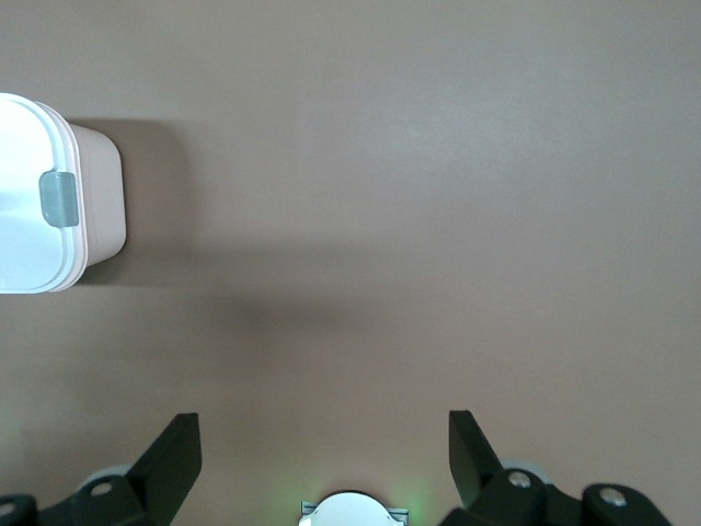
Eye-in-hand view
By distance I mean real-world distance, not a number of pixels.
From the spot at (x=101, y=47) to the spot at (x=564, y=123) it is 68.0 cm.
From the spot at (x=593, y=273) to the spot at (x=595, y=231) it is 6.2 cm.
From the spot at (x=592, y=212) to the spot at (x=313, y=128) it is 42.0 cm.
